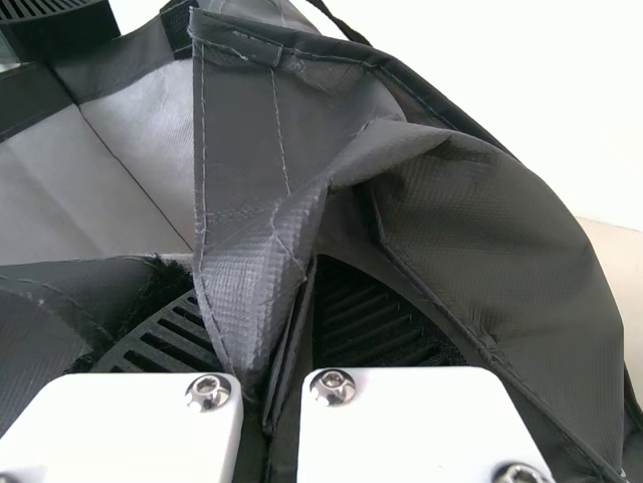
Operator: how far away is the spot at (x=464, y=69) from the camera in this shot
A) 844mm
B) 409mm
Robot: B
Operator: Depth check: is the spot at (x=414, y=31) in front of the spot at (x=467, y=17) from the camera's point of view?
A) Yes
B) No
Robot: B
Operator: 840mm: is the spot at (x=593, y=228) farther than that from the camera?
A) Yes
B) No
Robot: B
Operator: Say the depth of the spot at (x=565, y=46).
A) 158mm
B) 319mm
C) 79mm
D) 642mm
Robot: B
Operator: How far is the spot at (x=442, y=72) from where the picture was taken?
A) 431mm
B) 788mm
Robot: A
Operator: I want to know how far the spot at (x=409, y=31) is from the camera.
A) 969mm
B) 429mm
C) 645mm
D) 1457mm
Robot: B
